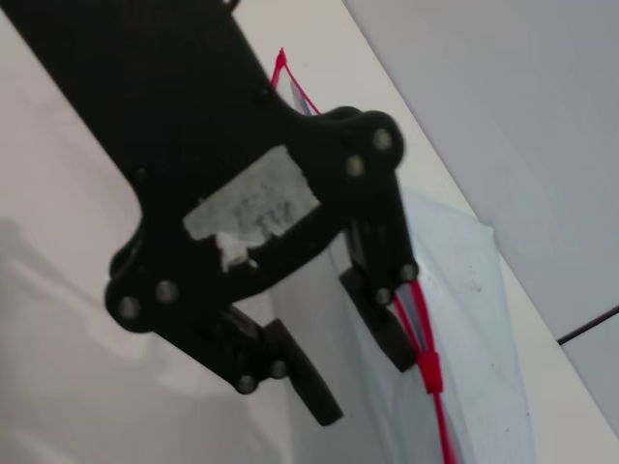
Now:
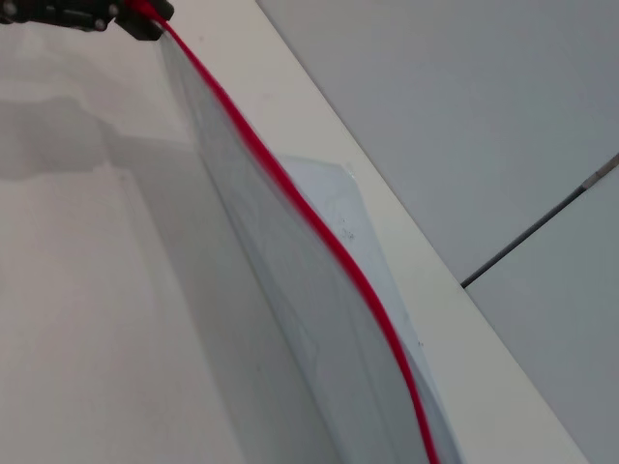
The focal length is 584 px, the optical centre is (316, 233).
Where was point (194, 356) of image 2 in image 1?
[290, 400]
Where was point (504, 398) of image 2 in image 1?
out of view
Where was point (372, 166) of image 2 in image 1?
[469, 207]
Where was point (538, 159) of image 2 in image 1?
out of view
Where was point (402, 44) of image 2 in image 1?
[516, 86]
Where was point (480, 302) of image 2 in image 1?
[577, 362]
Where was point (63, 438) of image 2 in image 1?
out of view
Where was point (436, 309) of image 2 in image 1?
[532, 368]
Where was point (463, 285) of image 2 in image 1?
[560, 342]
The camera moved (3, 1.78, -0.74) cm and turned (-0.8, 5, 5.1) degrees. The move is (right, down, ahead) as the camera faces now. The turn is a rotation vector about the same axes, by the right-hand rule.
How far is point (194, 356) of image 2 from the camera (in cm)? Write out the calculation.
In image 1: (290, 400)
Lens distortion: small
With the camera's turn undone = (290, 400) rotated by (0.8, -5, -5.1) degrees = (254, 396)
Shift in x = 254 - 194 = 60 px
Pixels from centre = 254 - 316 = -62 px
Depth = (focal length * move right - pixels from centre * move ahead) / shift = (584 * 3 - (-62) * (-0.74)) / 60 = (1752 - 45.88) / 60 = 1706.12 / 60 = 28.4 cm
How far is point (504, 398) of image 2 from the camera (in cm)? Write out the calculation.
In image 1: out of view, so can't triangulate
Depth ~ 37.2 cm
